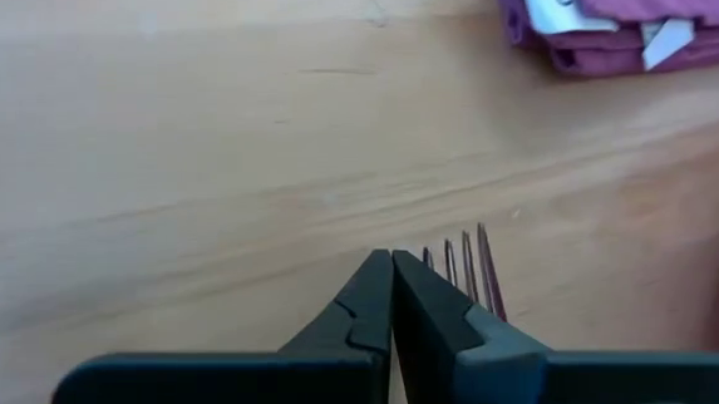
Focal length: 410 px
Depth of the tines at (466, 262) from the viewer, in mm?
I'd estimate 122 mm.

Depth of the spot at pixel (566, 222) from the viewer, in mm?
I'd estimate 133 mm.

Depth of the spot at pixel (9, 70) from the viewer, in mm?
I'd estimate 99 mm.

Depth of the spot at pixel (710, 315) from the viewer, in mm?
I'd estimate 142 mm.

